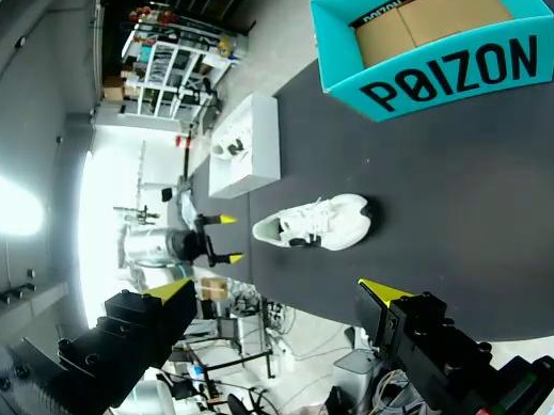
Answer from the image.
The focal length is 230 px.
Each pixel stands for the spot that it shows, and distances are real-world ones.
range point (193, 146) to point (159, 207):
1.6 m
camera-to-point (193, 146) distance:
4.8 m
point (115, 118) range from camera:
4.0 m
point (169, 45) camera distance:
2.4 m
nearest pick (point (301, 261), point (159, 207)):
point (301, 261)
